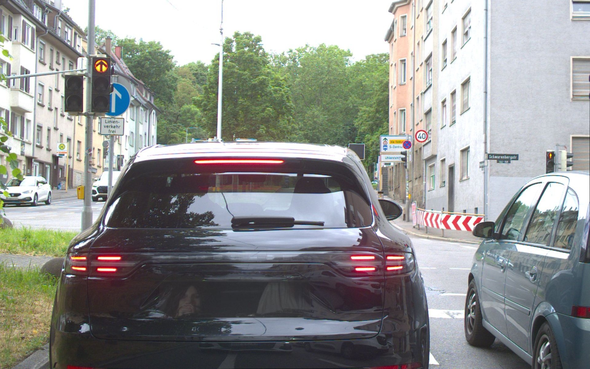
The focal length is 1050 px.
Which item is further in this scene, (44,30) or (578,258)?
(44,30)

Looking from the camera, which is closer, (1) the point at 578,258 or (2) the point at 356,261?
(2) the point at 356,261

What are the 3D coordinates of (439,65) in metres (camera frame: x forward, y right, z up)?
(53.99, 7.53, 5.87)

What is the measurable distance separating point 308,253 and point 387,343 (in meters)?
0.56

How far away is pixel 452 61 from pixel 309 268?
45.1m

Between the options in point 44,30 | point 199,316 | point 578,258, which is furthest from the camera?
point 44,30

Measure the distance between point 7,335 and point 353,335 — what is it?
180 inches

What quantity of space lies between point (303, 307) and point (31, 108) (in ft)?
218

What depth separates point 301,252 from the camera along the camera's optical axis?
4893 mm

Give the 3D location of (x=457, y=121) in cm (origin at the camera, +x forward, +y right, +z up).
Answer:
(4628, 723, 261)

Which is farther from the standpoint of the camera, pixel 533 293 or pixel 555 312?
pixel 533 293

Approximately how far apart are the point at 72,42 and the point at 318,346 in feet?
250

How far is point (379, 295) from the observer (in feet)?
16.4

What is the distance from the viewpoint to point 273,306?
16.1ft

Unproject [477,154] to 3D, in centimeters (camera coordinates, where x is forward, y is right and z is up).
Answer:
(4149, 728, 104)

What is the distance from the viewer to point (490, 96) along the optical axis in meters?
38.3

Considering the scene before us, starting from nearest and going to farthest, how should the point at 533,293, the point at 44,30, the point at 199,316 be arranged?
the point at 199,316 → the point at 533,293 → the point at 44,30

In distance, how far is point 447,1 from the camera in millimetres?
50406

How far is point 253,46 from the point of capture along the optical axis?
6222 centimetres

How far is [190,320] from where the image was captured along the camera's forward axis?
4836 millimetres

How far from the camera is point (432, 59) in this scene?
189 feet

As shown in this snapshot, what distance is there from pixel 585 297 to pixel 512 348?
1587mm

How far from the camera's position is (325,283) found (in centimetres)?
485
